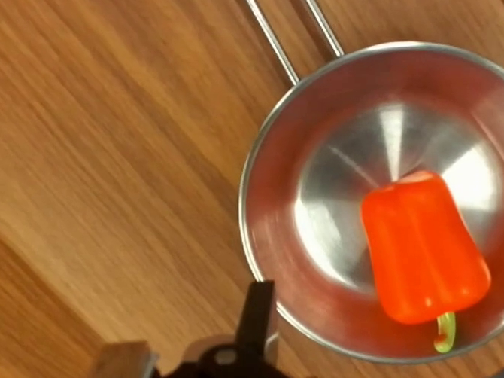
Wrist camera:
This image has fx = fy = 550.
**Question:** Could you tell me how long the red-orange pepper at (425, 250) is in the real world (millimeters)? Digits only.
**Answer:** 69

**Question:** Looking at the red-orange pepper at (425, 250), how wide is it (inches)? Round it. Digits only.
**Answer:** 2

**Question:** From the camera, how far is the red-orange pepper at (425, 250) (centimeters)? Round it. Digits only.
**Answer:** 22

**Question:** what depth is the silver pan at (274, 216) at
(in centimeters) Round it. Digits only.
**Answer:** 25

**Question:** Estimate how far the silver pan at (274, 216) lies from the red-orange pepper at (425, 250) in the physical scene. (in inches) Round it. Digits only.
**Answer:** 3

